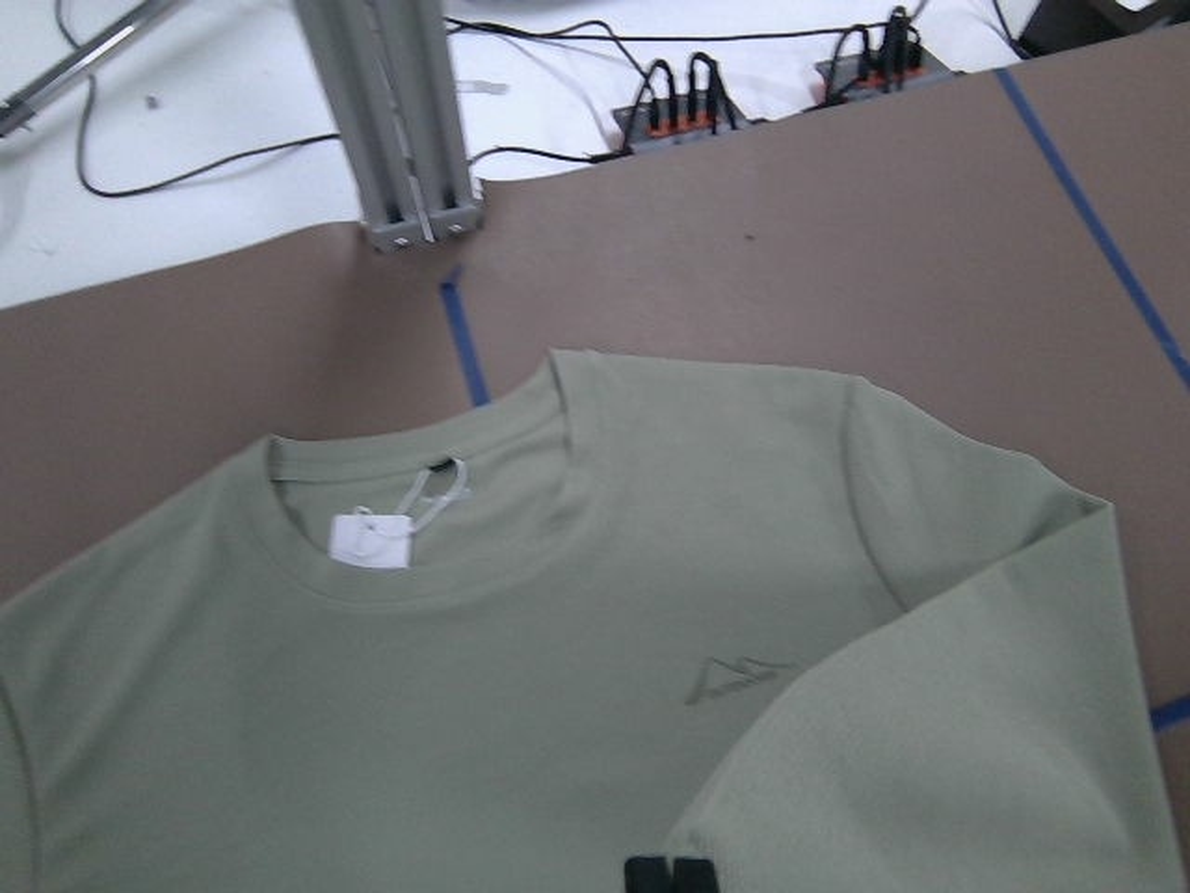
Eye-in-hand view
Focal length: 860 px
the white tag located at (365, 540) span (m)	0.041
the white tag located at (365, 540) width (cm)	2.7
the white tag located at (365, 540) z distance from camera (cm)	44.7
